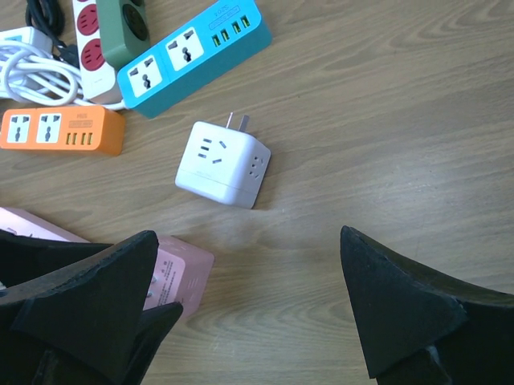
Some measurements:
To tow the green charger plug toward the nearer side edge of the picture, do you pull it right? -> No.
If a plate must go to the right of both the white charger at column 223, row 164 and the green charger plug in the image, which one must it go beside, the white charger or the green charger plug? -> The white charger.
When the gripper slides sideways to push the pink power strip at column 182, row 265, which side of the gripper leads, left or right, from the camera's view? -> Left.
